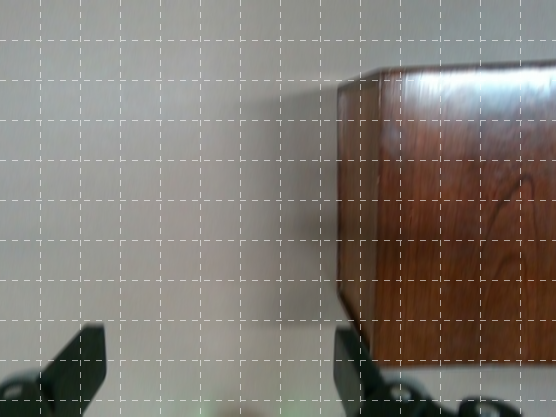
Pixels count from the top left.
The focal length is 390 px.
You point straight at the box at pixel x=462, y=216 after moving 24.9cm to the right and 2.3cm up.
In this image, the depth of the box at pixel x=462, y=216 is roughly 42.3cm.
